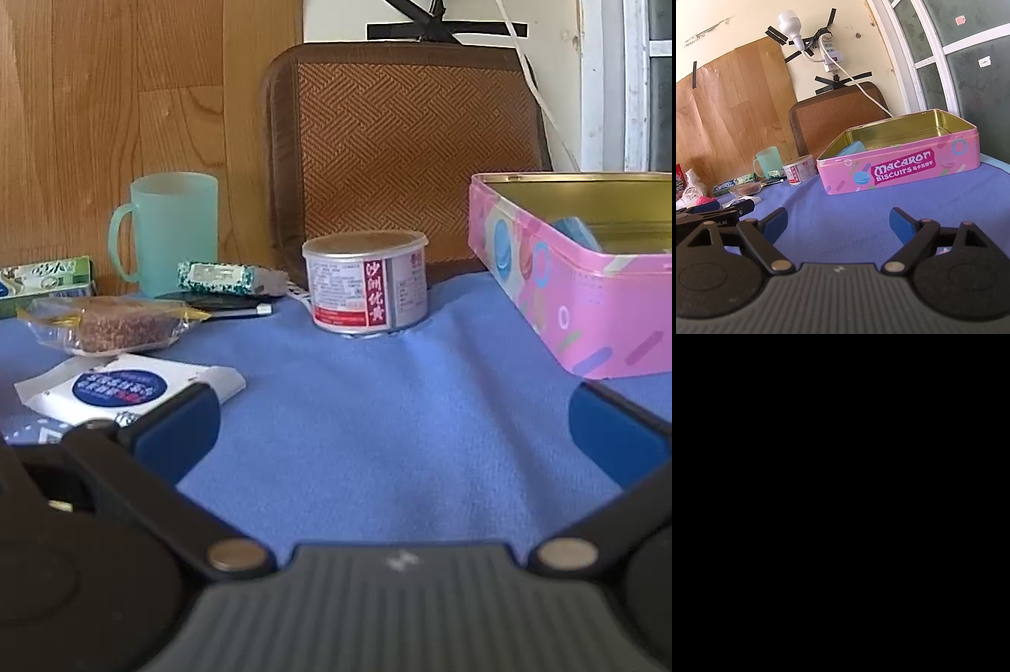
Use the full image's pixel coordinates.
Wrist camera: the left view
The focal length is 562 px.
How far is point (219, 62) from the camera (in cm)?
53.4
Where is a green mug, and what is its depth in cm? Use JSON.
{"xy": [171, 229], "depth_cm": 45.0}
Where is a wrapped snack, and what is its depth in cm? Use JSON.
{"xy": [118, 331], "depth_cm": 31.5}
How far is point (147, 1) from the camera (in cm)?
48.0
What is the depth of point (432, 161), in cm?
63.1
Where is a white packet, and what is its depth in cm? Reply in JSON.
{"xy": [130, 388], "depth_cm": 26.0}
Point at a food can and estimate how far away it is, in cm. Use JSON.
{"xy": [366, 278], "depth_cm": 35.9}
